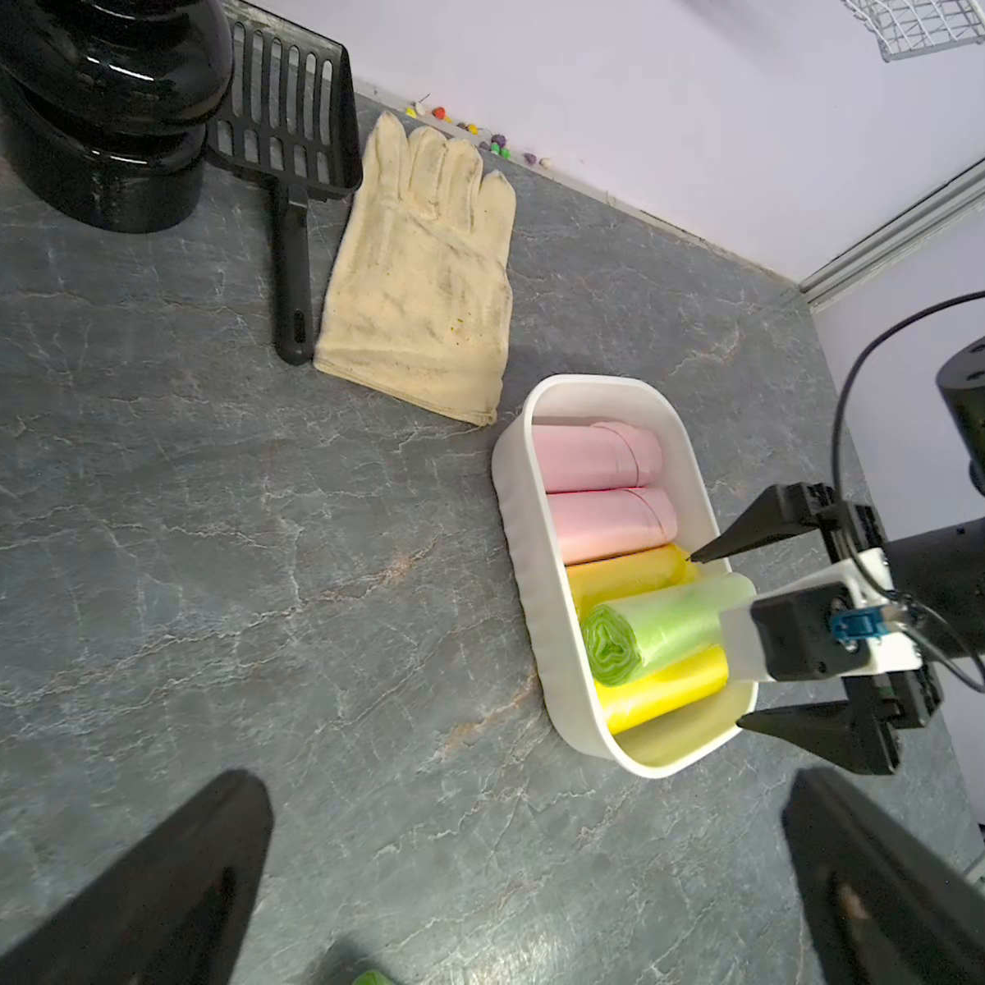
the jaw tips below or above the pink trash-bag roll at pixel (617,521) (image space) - Below.
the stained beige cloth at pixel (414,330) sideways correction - 72 mm to the left.
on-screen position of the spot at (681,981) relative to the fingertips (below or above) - Below.
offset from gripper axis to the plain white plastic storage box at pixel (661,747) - 94 mm to the right and 214 mm down.
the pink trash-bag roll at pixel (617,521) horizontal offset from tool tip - 73 mm to the right.
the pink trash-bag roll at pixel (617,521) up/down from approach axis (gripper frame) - 111 mm down.
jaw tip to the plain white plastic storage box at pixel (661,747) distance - 298 mm.
